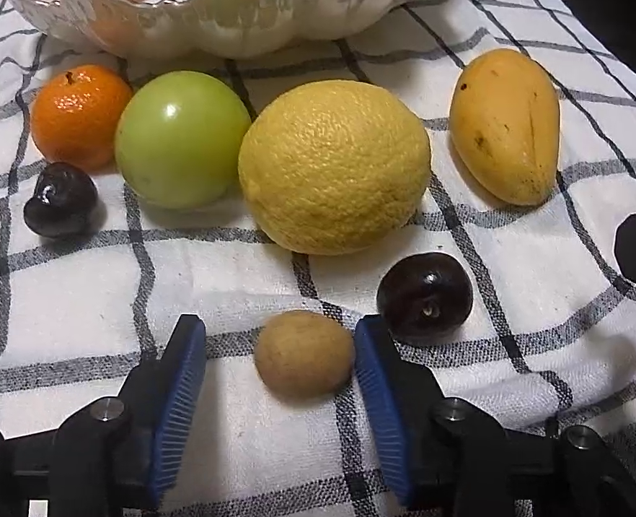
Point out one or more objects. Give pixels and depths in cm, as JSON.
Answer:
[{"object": "bowl", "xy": [228, 11], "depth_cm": 14.5}, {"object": "dark plum", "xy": [423, 296], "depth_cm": 12.4}, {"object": "small brown fruit", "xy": [304, 353], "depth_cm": 11.4}]

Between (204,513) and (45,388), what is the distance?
6.6 centimetres

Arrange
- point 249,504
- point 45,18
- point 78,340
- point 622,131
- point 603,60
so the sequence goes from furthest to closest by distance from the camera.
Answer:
point 603,60
point 622,131
point 45,18
point 78,340
point 249,504

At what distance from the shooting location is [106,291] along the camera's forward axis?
0.142m

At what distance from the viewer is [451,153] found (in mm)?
181

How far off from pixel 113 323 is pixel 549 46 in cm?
28.9

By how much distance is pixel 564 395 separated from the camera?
0.118m

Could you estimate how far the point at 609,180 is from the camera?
0.179m

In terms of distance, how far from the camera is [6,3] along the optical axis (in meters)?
0.264

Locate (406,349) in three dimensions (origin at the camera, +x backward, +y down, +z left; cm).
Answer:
(-13.4, 2.8, -2.8)

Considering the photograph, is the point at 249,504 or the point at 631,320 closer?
the point at 249,504

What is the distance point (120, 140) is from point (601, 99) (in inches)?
10.01

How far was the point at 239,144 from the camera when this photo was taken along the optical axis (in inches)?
5.58

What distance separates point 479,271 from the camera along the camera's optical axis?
0.152m

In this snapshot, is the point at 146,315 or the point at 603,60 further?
the point at 603,60

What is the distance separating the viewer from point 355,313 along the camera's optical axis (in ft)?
0.465

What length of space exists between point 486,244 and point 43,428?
16.6cm

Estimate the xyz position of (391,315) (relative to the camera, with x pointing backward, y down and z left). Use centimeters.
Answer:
(-12.9, 1.7, -2.2)
